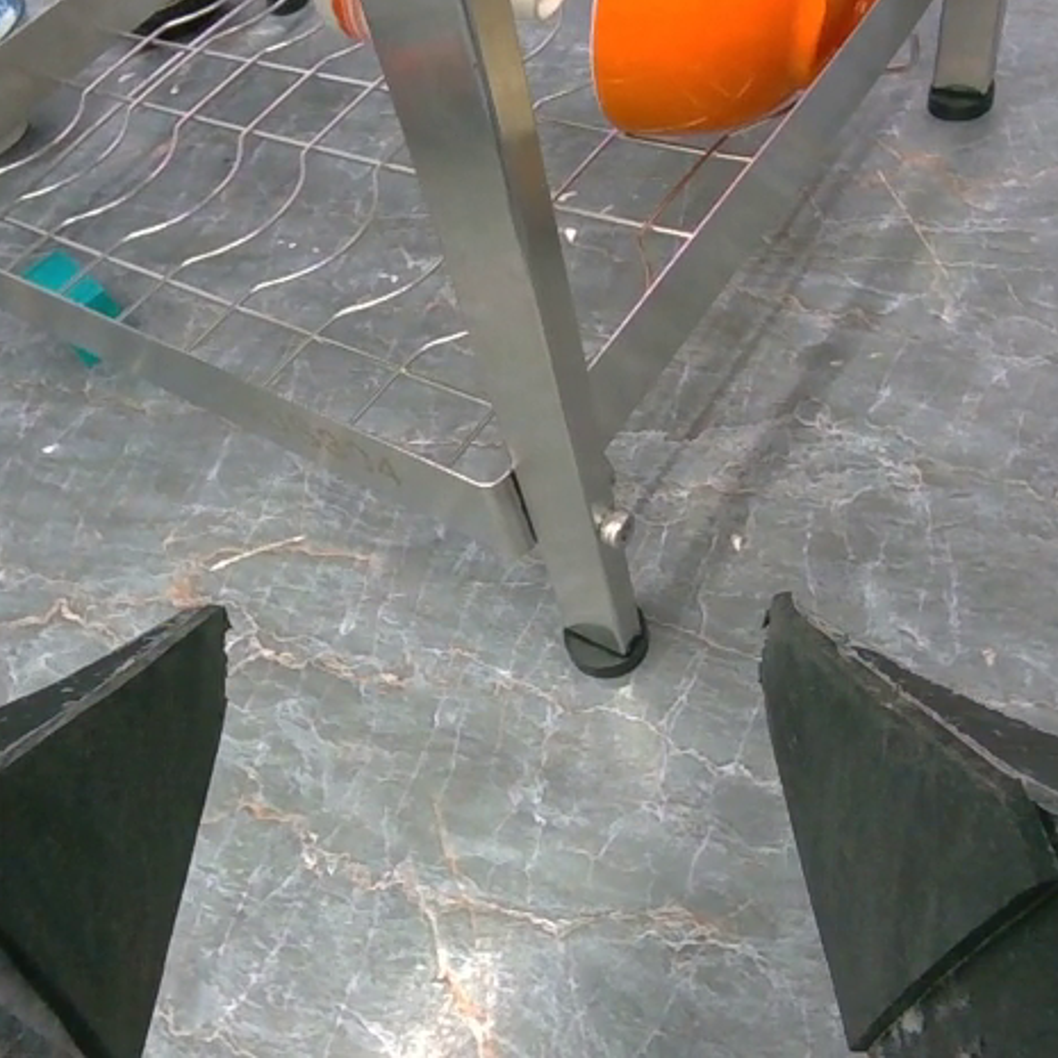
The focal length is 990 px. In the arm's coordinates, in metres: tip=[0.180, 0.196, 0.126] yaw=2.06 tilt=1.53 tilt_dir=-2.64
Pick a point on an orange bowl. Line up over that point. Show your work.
Orange bowl: at (717, 39)
Going straight down, the gripper lands at: (612, 865)
Error right in the picture: about 0.058 m
Error up in the picture: about 0.200 m
Picture right, in the arm's axes = (cos(yaw), sin(yaw)) = (cos(2.06), sin(2.06)) = (-0.470, 0.883)
Picture up, in the arm's axes = (-sin(yaw), cos(yaw)) = (-0.883, -0.470)
Move = error right * picture right + error up * picture up = 0.058 * (-0.470, 0.883) + 0.200 * (-0.883, -0.470) = (-0.204, -0.043) m
Goal = tip + move = (0.180, 0.196) + (-0.204, -0.043) = (-0.024, 0.153) m
Distance to move = sqrt((-0.204)^2 + (-0.043)^2) = 0.208 m
Lined up before moving (within 0.02 m)? 0.208 >= 0.02, so no
